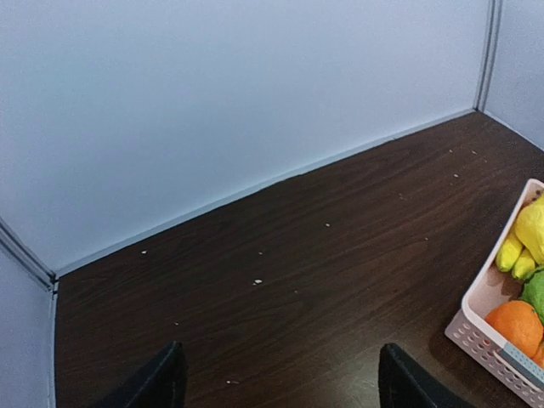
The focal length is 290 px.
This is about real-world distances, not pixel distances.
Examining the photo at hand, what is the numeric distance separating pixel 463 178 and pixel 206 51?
49.8cm

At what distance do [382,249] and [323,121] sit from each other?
26.7 cm

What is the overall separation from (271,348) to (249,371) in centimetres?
3.8

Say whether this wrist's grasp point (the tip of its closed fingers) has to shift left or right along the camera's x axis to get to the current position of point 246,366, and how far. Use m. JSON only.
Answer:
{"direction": "left", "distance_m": 0.039}

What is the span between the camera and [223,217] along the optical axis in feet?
1.57

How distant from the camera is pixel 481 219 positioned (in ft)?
1.29

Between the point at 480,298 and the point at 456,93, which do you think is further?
the point at 456,93

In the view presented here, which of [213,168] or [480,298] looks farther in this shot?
[213,168]

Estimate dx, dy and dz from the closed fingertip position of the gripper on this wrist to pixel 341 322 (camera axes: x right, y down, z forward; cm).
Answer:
(7.4, 8.0, 23.0)

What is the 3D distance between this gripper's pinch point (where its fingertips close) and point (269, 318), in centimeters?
26.1

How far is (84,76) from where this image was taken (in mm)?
303

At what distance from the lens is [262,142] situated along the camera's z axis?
494 millimetres

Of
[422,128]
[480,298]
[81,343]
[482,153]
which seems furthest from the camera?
[422,128]

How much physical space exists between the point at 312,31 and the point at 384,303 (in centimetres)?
42.0

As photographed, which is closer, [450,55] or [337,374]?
[337,374]

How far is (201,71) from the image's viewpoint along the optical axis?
376mm

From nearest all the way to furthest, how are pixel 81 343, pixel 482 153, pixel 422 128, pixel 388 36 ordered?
pixel 81 343, pixel 388 36, pixel 482 153, pixel 422 128

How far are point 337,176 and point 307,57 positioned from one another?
219mm

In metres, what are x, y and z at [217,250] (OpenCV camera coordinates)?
(-0.095, 0.058, 0.431)

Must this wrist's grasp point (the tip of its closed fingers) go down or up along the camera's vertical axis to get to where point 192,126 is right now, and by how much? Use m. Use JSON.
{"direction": "up", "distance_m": 0.189}

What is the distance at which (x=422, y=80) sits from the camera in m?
0.55

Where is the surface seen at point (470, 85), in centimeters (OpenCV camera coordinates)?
(52.9, -35.2, 61.7)

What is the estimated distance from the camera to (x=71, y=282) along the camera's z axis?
0.42m

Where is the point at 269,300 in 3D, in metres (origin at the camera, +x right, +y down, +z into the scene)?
(-0.012, 0.113, 0.359)

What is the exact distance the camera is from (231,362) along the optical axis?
0.999 ft

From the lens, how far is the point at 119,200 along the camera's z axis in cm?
44.1

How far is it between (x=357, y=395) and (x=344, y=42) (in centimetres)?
52.3
